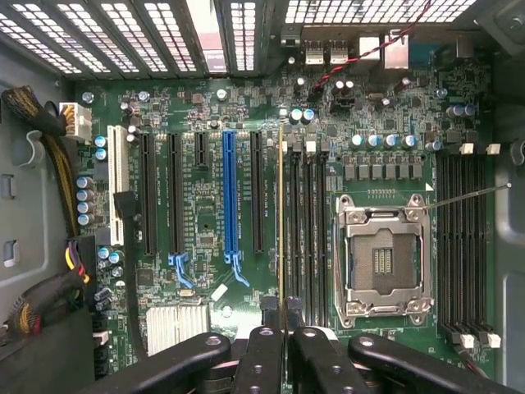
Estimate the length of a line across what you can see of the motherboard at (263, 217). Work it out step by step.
Physical size ≈ 31.7 cm
Opposite edges: (79, 221), (492, 213)
Size in pixels = √((492 − 79)² + (221 − 213)²) = 413 px
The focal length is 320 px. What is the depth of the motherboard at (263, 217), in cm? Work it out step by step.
Distance = focal length × physical size / size in pixels = 320 × 31.7 / 413 = 24.6 cm
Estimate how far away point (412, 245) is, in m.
0.248
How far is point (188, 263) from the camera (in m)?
0.246
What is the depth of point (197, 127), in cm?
24.5
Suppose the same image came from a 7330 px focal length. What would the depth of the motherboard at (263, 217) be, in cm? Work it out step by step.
Distance = focal length × physical size / size in pixels = 7330 × 31.7 / 413 = 562.6 cm
